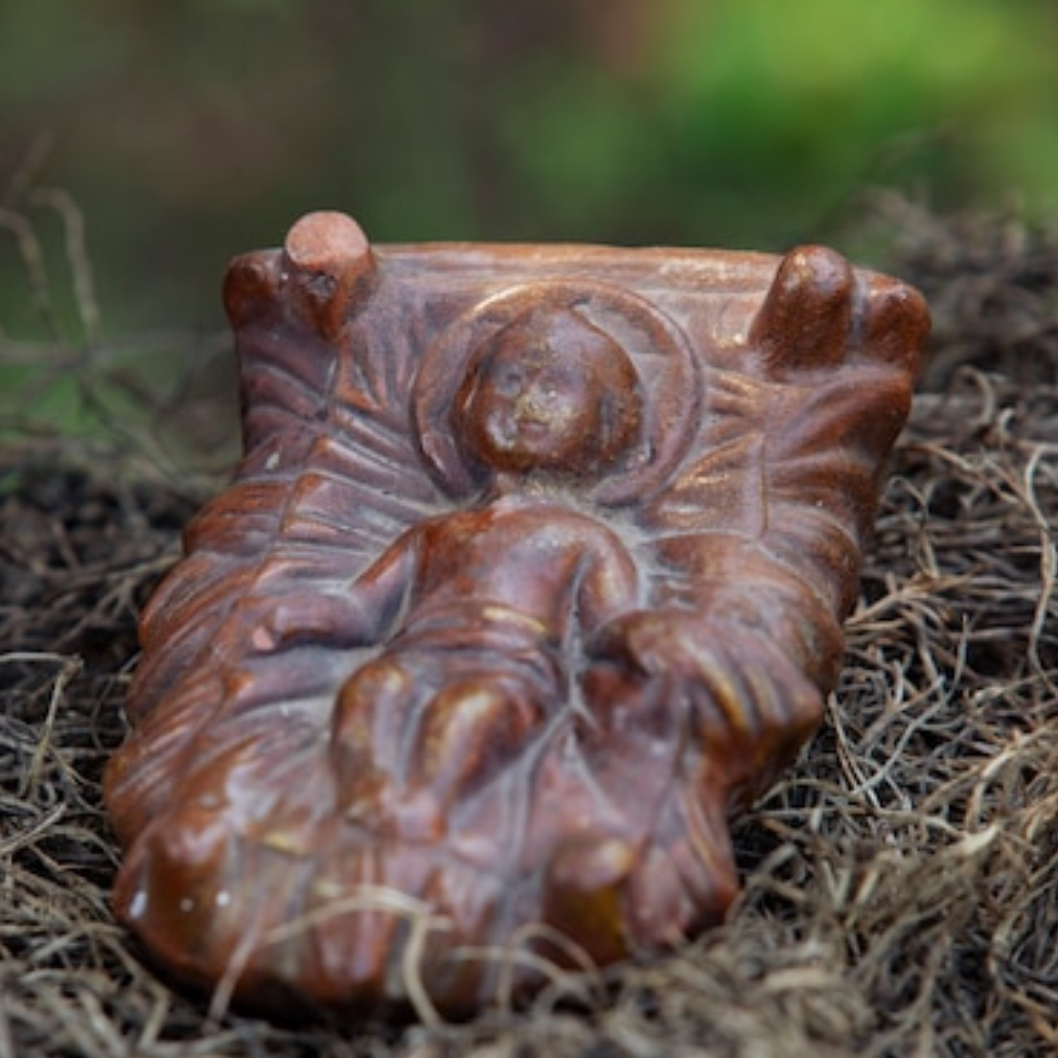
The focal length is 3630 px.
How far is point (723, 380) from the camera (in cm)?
49.3
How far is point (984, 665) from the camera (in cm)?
55.3
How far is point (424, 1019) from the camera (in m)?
0.438
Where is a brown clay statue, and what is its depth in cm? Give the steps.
Position in the image: (498, 610)
Endpoints: (194, 984), (809, 248)
Size in pixels = √((809 - 194)² + (984 - 248)²) = 959 px
Real size ≈ 12.5 cm
Distance = focal length · real size / size in pixels = 3630 · 12.5 / 959 = 47.3 cm
